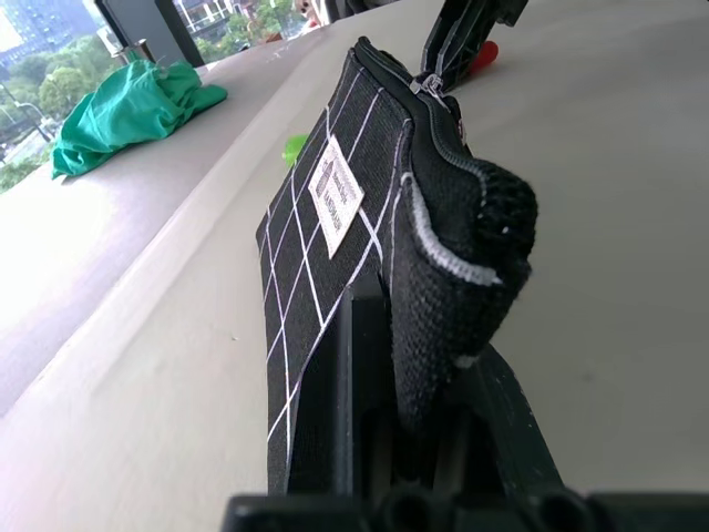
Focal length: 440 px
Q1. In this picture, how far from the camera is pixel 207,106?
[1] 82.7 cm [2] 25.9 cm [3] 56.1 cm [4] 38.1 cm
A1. 3

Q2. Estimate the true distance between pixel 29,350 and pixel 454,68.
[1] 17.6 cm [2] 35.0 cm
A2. 2

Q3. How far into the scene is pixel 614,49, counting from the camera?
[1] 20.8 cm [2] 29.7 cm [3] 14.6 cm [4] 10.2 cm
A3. 2

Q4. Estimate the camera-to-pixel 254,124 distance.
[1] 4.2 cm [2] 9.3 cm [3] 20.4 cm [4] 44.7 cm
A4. 4

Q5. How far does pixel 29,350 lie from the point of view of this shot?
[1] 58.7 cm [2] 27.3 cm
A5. 2

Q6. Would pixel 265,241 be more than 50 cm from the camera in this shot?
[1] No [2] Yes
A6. 1

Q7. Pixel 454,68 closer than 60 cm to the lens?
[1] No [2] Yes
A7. 2

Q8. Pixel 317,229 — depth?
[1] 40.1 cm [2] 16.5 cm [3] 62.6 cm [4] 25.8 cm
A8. 2

